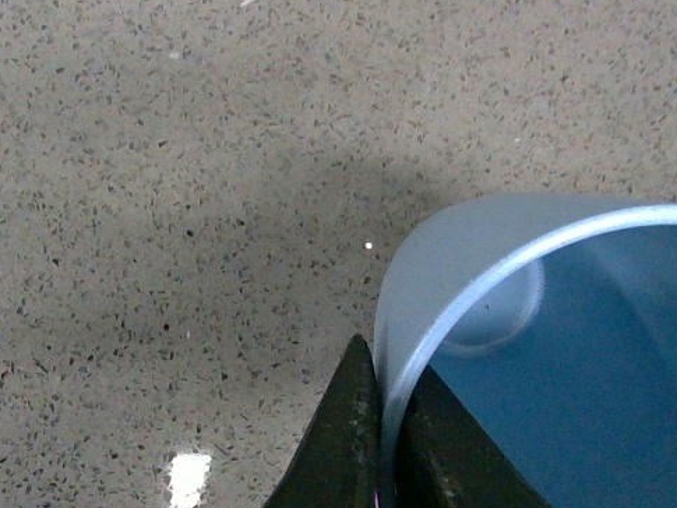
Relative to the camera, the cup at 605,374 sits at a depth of 0.14 meters.
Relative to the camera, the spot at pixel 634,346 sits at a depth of 0.14 meters.
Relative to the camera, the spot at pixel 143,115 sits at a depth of 0.20 meters.
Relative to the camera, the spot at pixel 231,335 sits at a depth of 0.20 meters.
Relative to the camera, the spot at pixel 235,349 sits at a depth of 0.20 meters.
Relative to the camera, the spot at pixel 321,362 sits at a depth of 0.20 meters.
